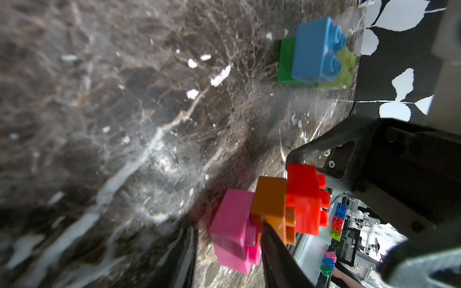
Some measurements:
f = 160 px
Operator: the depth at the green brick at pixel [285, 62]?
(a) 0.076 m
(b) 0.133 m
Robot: (b)
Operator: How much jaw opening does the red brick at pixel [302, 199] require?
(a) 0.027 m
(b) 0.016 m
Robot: (a)
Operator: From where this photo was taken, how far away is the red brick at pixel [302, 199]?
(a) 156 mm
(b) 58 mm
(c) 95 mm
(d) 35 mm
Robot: (c)
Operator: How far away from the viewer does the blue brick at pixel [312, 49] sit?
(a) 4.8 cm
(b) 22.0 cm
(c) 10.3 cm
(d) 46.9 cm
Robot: (c)
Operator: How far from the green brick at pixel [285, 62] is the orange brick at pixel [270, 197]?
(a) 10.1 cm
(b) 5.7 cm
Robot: (a)
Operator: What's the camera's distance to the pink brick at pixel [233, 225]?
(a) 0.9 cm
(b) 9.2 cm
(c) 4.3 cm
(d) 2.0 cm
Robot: (b)
